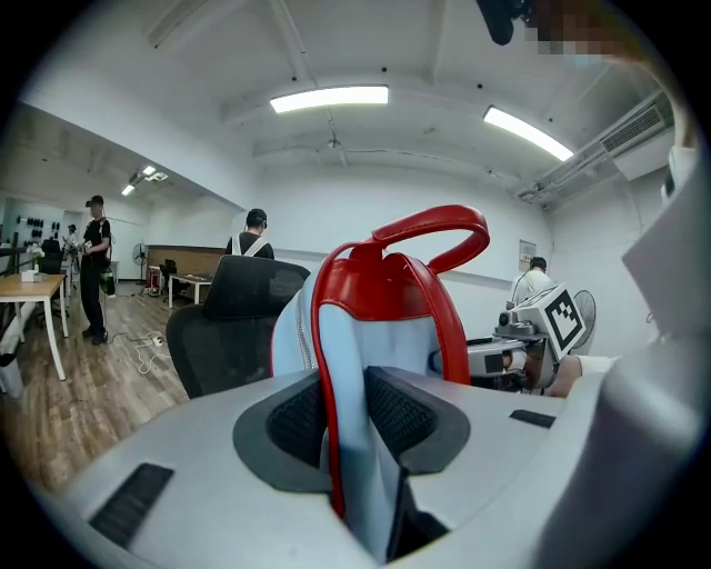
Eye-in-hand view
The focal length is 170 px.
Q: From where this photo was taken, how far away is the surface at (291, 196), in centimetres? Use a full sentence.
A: Relative to the camera, the surface at (291, 196) sits at a depth of 279.2 cm.
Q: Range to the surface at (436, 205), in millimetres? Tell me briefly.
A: The depth of the surface at (436, 205) is 2443 mm.
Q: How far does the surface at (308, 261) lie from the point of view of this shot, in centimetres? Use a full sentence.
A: The distance from the camera to the surface at (308, 261) is 287.2 cm.
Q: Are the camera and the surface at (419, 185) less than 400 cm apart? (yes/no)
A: yes
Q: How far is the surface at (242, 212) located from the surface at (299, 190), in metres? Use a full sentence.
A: A straight line from the surface at (242, 212) to the surface at (299, 190) would be 1.172 m long.
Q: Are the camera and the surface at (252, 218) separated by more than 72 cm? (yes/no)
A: yes
